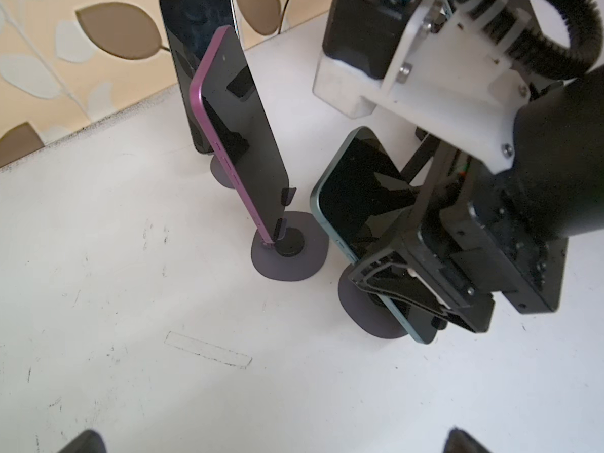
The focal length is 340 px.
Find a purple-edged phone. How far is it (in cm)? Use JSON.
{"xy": [227, 106], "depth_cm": 21.5}
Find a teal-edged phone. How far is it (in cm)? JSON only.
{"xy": [362, 190], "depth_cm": 21.6}
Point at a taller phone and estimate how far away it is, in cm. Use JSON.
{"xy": [196, 4], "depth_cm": 33.1}
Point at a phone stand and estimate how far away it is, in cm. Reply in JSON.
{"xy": [288, 260], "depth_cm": 35.4}
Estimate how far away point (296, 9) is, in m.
0.600
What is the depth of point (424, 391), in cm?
27.5
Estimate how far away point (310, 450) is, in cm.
26.8
